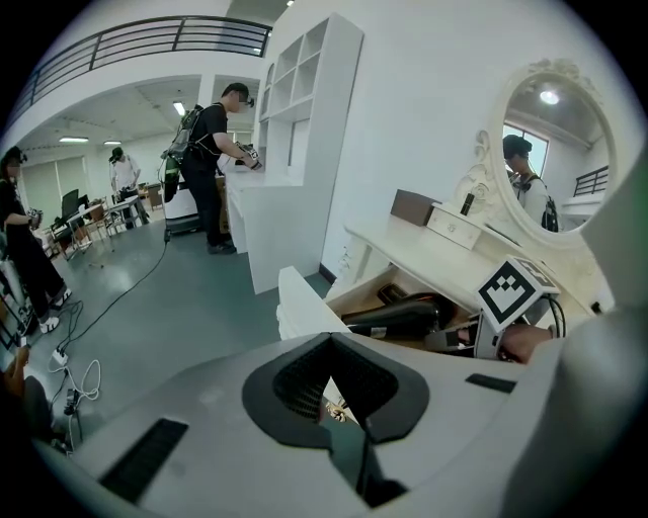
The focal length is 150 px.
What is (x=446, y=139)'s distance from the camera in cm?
42.8

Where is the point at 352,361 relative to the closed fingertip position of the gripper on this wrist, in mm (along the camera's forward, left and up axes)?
(-31, -7, -7)

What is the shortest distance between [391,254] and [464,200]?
432 millimetres

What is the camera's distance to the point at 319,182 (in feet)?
2.969

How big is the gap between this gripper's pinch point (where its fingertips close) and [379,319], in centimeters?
16.7

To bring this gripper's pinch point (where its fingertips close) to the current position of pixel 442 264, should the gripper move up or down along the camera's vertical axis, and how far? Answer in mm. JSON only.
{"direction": "up", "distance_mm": 41}

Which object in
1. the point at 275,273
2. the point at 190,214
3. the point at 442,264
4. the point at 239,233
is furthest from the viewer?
the point at 190,214

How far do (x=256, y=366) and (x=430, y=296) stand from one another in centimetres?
30.0

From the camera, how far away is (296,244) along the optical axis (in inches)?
41.90

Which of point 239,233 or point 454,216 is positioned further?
point 239,233

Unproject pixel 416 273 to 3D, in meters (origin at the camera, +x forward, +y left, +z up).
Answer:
(0.262, -0.166, -0.028)

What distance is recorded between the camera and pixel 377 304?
1.158ft

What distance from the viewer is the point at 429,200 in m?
0.448

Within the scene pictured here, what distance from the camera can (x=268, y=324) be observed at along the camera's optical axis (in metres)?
0.893

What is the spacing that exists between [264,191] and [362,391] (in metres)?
0.866

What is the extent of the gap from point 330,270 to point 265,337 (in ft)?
2.296

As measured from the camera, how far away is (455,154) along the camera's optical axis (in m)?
0.426

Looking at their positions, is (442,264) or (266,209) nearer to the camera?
(442,264)

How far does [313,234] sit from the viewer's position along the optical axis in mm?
1112

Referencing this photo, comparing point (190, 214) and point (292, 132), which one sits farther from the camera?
point (190, 214)

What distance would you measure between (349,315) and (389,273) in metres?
0.144

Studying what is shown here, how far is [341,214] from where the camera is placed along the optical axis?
1.011 metres

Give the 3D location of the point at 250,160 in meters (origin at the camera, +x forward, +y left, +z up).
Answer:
(1.101, 0.660, 0.847)

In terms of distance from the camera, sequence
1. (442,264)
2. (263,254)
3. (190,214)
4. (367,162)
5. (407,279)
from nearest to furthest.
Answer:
(442,264) < (407,279) < (367,162) < (263,254) < (190,214)

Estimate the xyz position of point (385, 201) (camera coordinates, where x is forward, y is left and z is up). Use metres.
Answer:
(0.742, -0.301, 0.297)

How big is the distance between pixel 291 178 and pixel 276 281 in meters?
0.787

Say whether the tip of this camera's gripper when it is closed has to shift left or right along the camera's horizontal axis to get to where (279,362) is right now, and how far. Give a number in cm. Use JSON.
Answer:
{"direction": "left", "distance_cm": 3.2}
